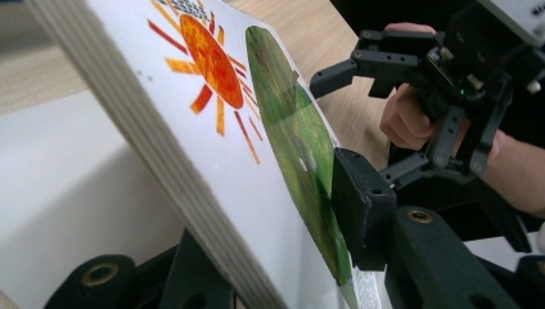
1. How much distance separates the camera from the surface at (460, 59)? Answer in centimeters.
Around 19.4 centimeters.
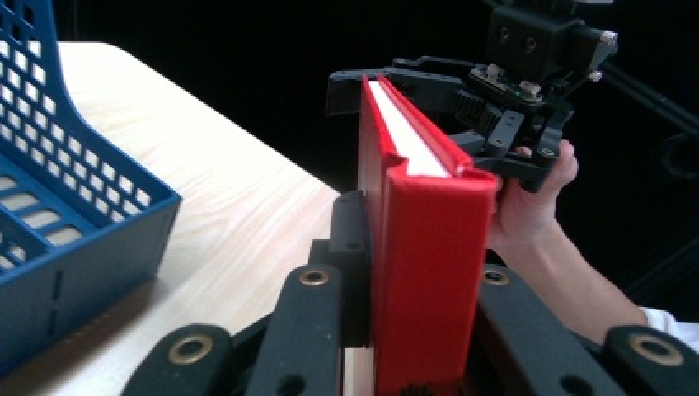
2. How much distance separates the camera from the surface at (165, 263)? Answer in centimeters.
Around 31.2 centimeters.
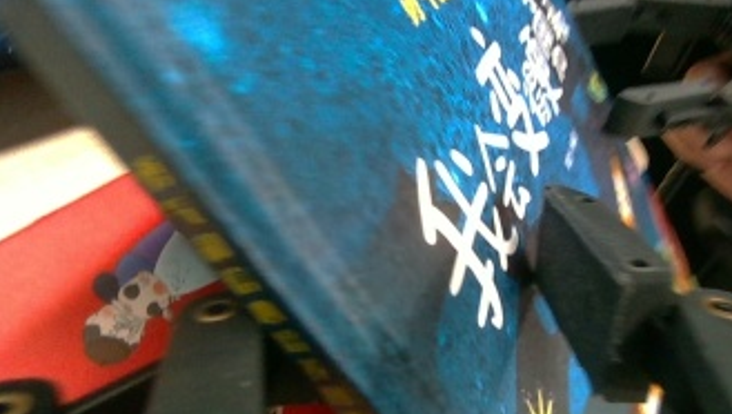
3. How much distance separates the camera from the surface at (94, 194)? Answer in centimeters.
Around 10.2 centimeters.
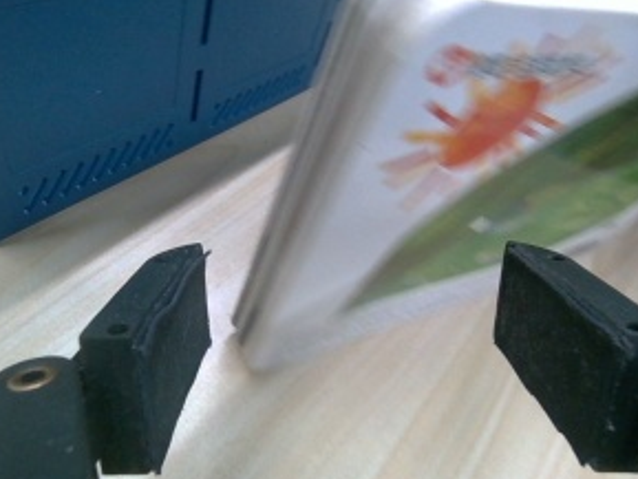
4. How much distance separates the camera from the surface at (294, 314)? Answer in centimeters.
Around 14.1 centimeters.
